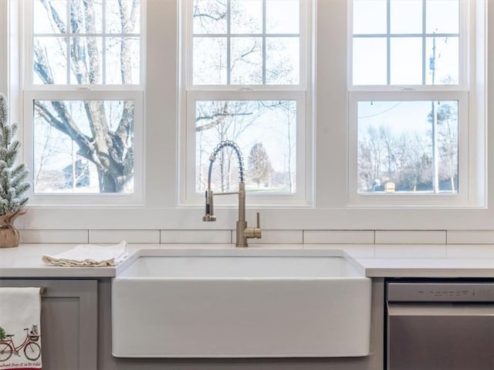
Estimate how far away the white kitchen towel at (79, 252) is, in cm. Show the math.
Edges: (42, 260), (127, 253)
Physical size ≈ 32.7 cm
Apparent size = √((127 - 42)² + (260 - 253)²) = 85 px
Focal length ≈ 400 px
Depth = focal length · physical size / apparent size = 400 · 32.7 / 85 = 153.9 cm
